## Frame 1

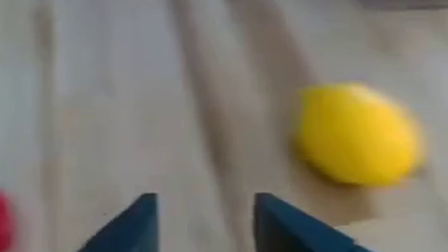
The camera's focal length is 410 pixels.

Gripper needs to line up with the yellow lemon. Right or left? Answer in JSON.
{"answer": "right"}
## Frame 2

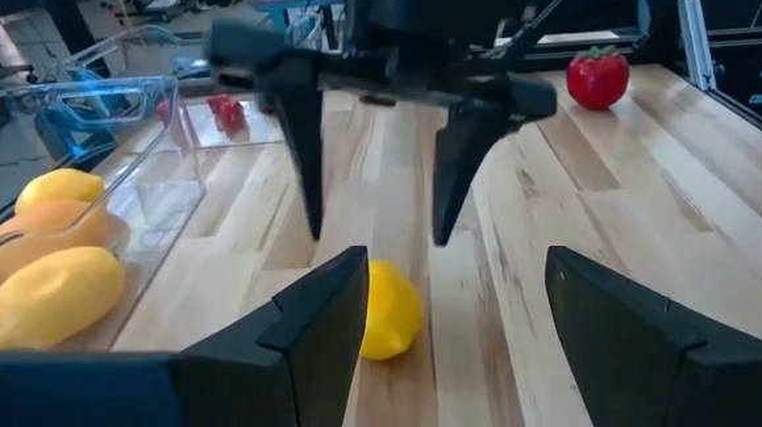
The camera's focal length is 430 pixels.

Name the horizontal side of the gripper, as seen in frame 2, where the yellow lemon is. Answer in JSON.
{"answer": "left"}
